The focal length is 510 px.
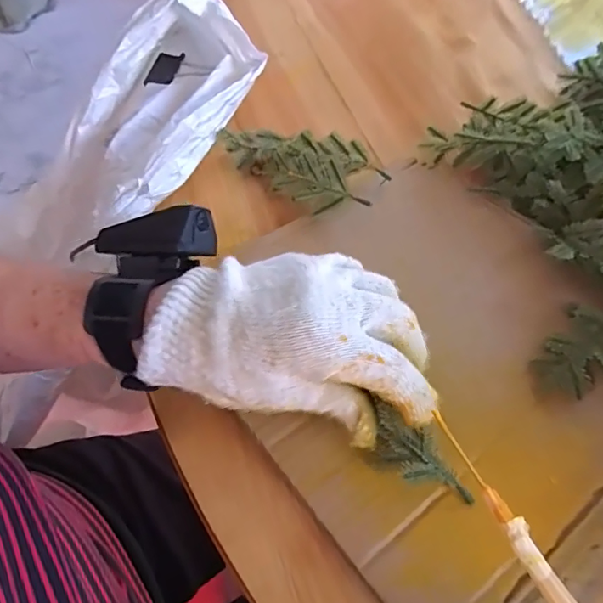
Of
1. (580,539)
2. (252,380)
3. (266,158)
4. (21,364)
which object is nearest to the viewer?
(252,380)

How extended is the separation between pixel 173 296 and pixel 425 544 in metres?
0.177

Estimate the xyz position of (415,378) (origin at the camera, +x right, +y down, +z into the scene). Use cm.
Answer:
(5.4, 3.7, 24.5)

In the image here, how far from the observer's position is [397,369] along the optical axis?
9.36 inches

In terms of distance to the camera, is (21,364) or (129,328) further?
(21,364)

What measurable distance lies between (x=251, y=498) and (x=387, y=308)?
0.127 metres

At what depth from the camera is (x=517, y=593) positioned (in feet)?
0.816

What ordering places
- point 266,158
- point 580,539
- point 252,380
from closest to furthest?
point 252,380, point 580,539, point 266,158

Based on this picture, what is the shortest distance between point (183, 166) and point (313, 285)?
0.669 ft

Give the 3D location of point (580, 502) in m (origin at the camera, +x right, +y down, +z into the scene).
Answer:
(0.147, 0.106, 0.273)

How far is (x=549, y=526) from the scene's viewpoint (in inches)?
10.50

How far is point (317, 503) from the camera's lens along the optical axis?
266mm

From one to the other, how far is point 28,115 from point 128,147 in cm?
148.3

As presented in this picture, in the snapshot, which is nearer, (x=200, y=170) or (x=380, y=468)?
(x=380, y=468)

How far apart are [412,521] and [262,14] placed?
578mm

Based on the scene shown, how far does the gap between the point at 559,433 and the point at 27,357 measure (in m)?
0.307

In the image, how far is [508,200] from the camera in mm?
387

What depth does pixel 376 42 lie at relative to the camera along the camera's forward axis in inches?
21.37

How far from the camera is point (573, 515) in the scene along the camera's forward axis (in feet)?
0.884

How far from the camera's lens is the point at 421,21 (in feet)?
1.770

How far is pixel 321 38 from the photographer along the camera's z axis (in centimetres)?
55.2

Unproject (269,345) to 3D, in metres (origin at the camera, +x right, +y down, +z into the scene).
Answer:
(-0.015, 0.020, 0.228)

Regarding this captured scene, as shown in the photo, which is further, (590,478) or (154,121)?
(154,121)
